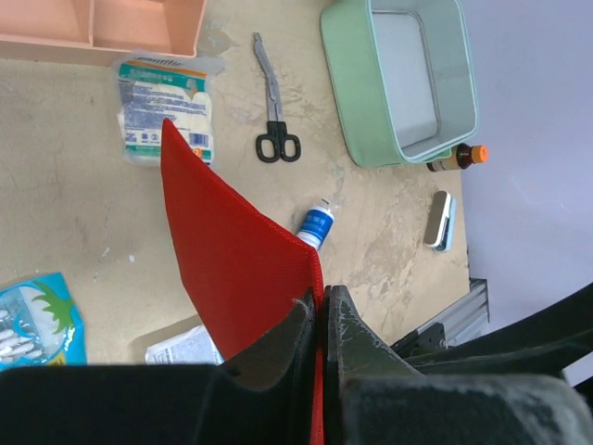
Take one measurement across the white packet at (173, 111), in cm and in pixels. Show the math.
Actual span: about 8.4 cm
Edges: (119, 107), (211, 114)
Span in the image = sqrt((211 - 119)^2 + (114 - 107)^2) = 92 px
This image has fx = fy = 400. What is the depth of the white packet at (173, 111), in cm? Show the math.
Depth = focal length * actual span / span in the image = 400 * 8.4 / 92 = 36.5 cm
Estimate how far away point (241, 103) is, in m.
0.433
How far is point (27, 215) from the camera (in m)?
0.298
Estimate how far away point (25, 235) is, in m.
0.298
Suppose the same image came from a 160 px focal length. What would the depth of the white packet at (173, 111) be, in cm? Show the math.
Depth = focal length * actual span / span in the image = 160 * 8.4 / 92 = 14.6 cm
